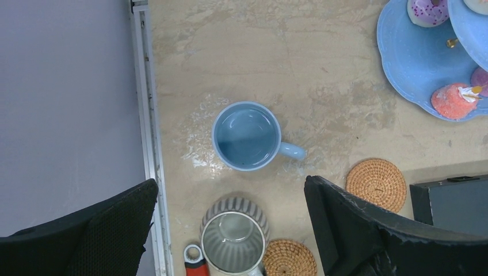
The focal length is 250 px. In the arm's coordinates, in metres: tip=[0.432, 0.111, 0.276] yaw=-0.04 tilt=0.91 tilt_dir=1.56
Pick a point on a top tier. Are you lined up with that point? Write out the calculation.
Top tier: at (468, 21)
Going straight down, the gripper lands at: (244, 170)
Error right in the picture ≈ 0.268 m
Error up in the picture ≈ 0.181 m
Picture right, in the arm's axes = (cos(yaw), sin(yaw)) = (cos(-0.04), sin(-0.04)) = (0.999, -0.040)
Picture up, in the arm's axes = (-sin(yaw), cos(yaw)) = (0.040, 0.999)
Move = error right × picture right + error up × picture up = 0.268 × (0.999, -0.040) + 0.181 × (0.040, 0.999) = (0.275, 0.170) m
Target = tip + move = (0.432, 0.111) + (0.275, 0.170) = (0.707, 0.281) m
Distance to move = √(0.275² + 0.170²) = 0.323 m
Lined up (within 0.02 m)? 0.323 ≥ 0.02, so no
